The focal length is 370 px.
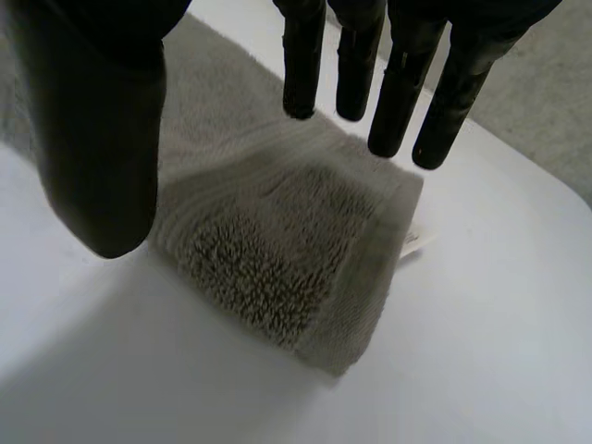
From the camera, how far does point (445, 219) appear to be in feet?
1.232

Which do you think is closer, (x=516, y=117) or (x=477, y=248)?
(x=477, y=248)

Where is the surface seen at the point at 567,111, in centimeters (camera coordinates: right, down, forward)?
(40.8, -16.0, 53.6)

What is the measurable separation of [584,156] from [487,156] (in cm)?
16.9

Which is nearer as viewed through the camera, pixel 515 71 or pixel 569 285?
pixel 569 285

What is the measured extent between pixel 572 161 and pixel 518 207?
19.6cm

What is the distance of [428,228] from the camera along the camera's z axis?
35.4 centimetres

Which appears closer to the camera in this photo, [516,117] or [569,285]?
[569,285]

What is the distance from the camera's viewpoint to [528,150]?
1.909 ft

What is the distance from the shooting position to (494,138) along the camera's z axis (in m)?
0.578

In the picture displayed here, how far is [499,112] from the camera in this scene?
1.889 ft

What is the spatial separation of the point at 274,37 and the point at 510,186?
375 millimetres

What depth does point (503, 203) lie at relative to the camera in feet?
1.477

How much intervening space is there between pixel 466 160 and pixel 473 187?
0.058m

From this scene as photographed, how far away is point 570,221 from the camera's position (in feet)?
1.622

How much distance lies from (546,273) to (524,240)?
4.4 centimetres

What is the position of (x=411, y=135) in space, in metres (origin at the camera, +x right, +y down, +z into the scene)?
(0.156, -0.110, 0.479)

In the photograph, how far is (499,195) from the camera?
1.503ft

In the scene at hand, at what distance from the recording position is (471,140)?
534mm

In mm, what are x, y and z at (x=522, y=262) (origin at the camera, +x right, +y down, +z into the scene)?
(242, 46, 381)

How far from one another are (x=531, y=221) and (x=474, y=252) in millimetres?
152
